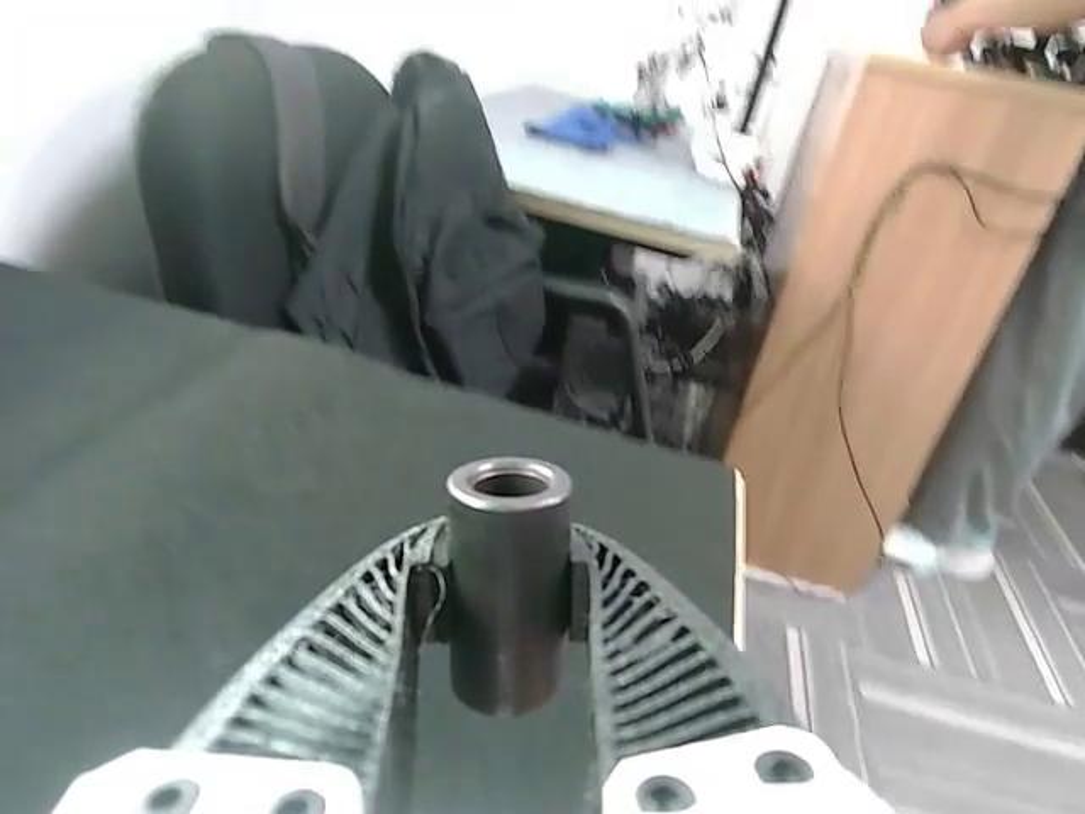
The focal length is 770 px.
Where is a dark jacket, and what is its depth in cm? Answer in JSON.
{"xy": [416, 221], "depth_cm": 79.1}
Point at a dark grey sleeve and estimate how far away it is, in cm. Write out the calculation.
Pixel: (507, 577)
Edges: (508, 457), (508, 713)
Size in the image = 713 - 457 = 256 px
Real size ~ 4.1 cm
Depth = focal length * real size / size in the image = 770 * 4.1 / 256 = 12.3 cm
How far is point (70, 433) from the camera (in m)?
0.352
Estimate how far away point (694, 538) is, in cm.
38.4
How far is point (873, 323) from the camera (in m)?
1.096
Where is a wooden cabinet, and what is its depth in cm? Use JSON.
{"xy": [899, 289], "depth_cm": 106.4}
